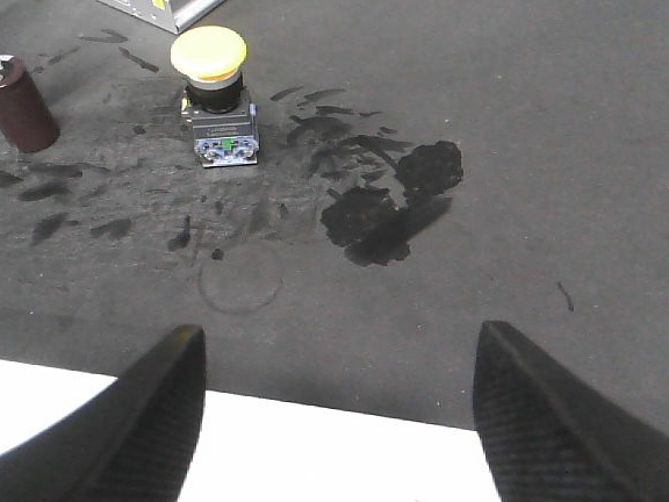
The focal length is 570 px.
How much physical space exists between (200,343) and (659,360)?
244 millimetres

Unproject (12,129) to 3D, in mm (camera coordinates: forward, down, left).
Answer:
(339, -71, 188)

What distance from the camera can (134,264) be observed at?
1.012 ft

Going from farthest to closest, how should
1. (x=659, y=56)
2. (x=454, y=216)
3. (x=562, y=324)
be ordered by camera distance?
(x=659, y=56) → (x=454, y=216) → (x=562, y=324)

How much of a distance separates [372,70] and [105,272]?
0.223 metres

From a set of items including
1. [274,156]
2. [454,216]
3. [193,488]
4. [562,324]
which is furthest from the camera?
[274,156]

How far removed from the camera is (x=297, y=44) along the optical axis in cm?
41.8

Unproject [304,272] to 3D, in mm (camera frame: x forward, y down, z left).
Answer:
(305, 11, 16)

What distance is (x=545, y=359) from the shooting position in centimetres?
10.0

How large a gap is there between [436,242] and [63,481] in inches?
10.41

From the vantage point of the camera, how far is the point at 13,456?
7.4cm

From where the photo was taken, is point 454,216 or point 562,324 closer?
point 562,324

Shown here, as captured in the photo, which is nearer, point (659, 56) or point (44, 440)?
point (44, 440)

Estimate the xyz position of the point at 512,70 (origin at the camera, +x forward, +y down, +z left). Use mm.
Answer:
(399, -127, -125)

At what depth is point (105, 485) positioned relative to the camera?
7.2 cm

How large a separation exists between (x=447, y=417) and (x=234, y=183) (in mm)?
178

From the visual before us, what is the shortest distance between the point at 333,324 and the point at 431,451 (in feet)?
0.263

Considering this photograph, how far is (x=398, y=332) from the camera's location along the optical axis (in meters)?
0.285

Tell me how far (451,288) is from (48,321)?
0.202m

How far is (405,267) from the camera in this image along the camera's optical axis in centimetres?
30.6

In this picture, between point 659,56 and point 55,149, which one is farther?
point 659,56

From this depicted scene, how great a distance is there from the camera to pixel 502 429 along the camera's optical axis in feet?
0.347

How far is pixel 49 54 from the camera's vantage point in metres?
0.412
